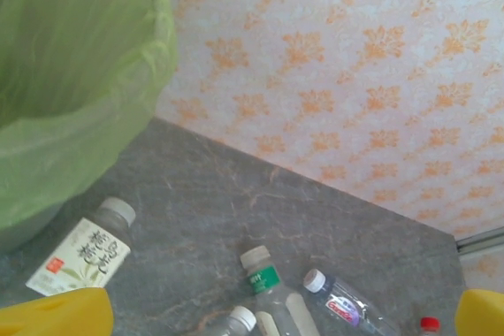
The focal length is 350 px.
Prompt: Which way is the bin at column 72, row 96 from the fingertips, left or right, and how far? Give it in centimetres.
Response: I'd say 21.2 cm left.

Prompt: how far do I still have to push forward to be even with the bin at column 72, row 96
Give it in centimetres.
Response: Roughly 27.3 cm ahead of the tips.

